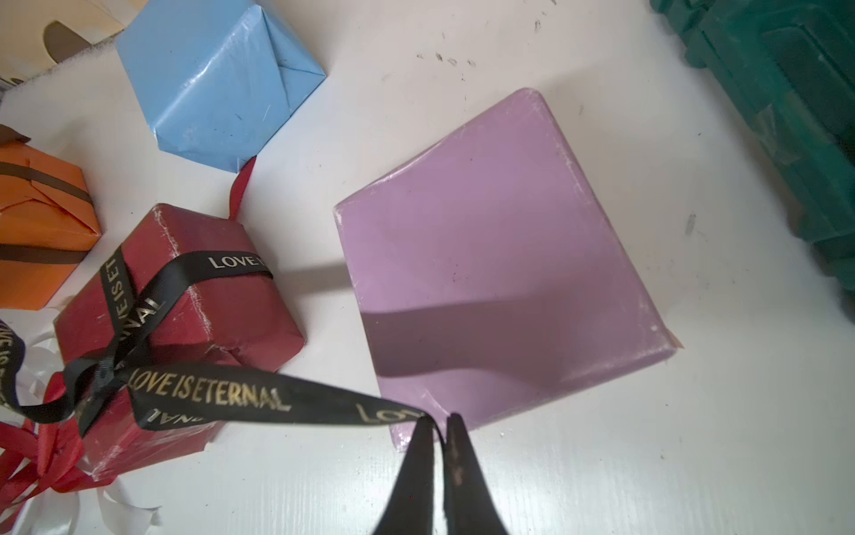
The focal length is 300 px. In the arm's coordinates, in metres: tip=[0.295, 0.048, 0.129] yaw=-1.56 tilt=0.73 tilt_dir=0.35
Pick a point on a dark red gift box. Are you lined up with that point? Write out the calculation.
Dark red gift box: at (230, 324)
Spot straight below the gripper: (436, 432)
Offset right in the picture ≈ -0.163 m
Offset up in the picture ≈ 0.033 m
Picture right, in the arm's axes = (cos(yaw), sin(yaw)) = (cos(-1.56), sin(-1.56)) = (0.011, -1.000)
Picture up, in the arm's axes = (-sin(yaw), cos(yaw)) = (1.000, 0.011)
Move = offset right × picture right + offset up × picture up = -0.163 × (0.011, -1.000) + 0.033 × (1.000, 0.011) = (0.031, 0.163) m
Target = tip + move = (0.295, 0.048) + (0.031, 0.163) = (0.326, 0.211) m
Length of the move = √(0.031² + 0.163²) = 0.166 m
Lined up (within 0.02 m)? 0.166 ≥ 0.02, so no
